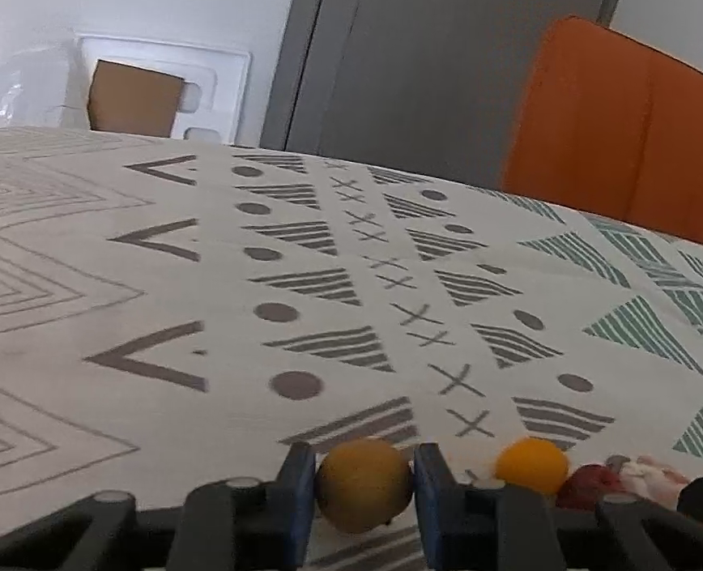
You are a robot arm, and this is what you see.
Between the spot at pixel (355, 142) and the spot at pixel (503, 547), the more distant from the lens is the spot at pixel (355, 142).
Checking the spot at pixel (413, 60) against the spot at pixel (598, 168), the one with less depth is the spot at pixel (598, 168).
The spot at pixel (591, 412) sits 9.3 inches from the camera.
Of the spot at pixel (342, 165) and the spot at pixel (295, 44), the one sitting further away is the spot at pixel (295, 44).
